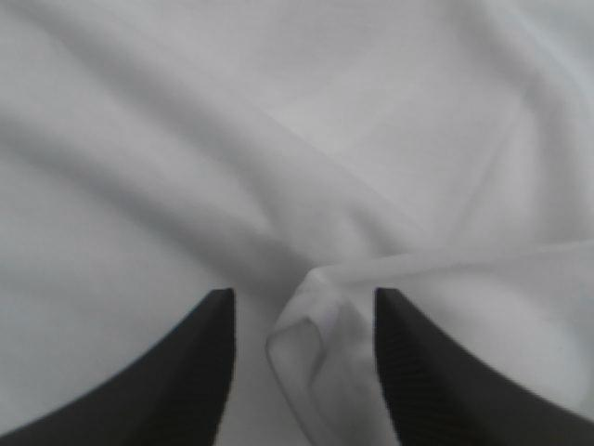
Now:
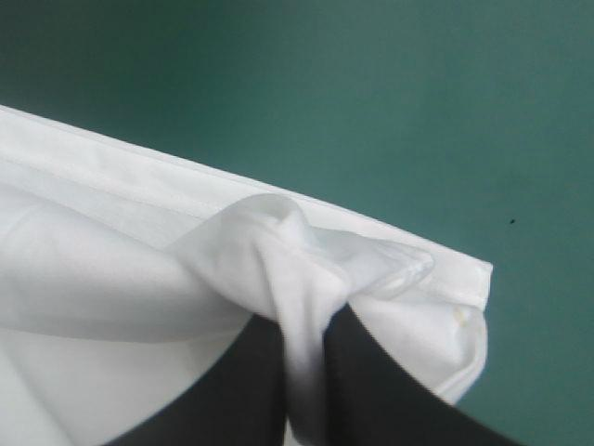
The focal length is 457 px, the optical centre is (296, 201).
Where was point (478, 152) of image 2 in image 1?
out of view
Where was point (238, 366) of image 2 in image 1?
on the gripper
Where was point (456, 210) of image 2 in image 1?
out of view
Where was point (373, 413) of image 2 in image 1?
on the gripper
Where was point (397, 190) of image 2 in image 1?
out of view
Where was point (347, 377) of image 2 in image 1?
on the gripper
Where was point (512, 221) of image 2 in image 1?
out of view
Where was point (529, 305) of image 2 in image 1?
out of view
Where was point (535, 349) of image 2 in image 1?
out of view
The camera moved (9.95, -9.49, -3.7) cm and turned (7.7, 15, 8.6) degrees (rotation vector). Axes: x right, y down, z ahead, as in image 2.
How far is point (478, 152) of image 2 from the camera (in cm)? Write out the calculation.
Match in image 1: out of view, so can't triangulate
Estimated depth ≈ 21.9 cm
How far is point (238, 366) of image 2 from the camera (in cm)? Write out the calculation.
Match in image 1: it moves with the camera, so can't triangulate
Estimated depth ≈ 8.2 cm
